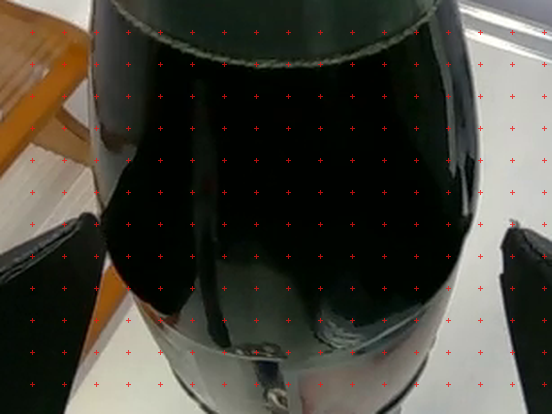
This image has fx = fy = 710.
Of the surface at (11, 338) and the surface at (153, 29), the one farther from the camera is the surface at (11, 338).
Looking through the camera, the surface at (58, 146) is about 58.8 centimetres away.
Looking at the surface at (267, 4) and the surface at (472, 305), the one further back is the surface at (472, 305).
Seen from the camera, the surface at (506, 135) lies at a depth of 58.1 centimetres.
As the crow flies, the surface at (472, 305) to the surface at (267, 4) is 46.7 centimetres.
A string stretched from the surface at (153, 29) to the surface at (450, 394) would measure 44.6 centimetres.
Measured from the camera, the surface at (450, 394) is 48.0 centimetres away.
